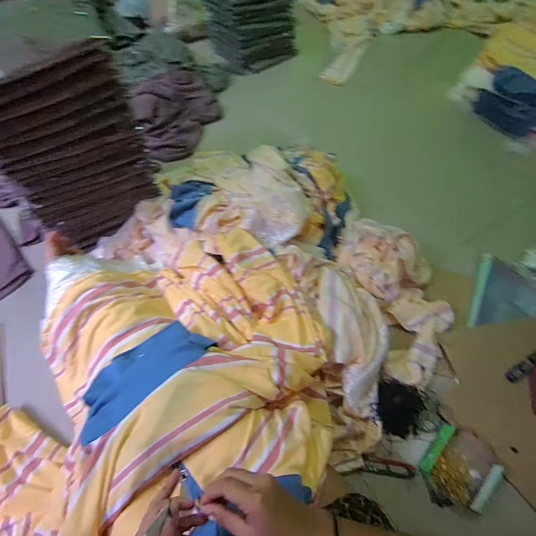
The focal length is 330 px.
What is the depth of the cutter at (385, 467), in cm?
58.0
